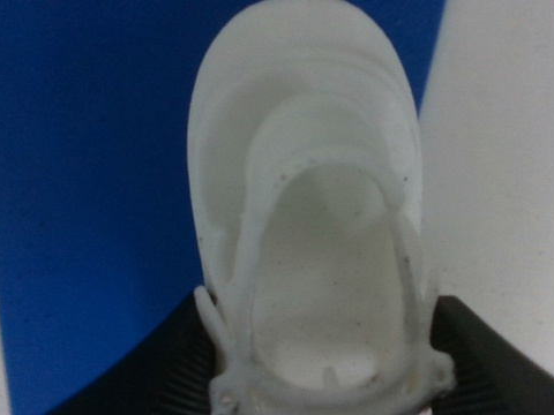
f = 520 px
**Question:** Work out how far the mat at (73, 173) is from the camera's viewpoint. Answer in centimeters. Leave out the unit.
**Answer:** 14.3

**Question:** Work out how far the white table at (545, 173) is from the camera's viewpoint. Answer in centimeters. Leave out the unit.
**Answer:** 14.2

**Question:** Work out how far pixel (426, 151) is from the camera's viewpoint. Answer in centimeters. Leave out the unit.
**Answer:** 14.0

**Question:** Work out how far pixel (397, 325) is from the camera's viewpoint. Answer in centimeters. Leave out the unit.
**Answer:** 13.3

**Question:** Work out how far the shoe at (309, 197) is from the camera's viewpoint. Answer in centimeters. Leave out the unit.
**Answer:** 13.5

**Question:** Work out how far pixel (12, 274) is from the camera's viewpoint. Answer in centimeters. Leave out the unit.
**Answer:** 15.6

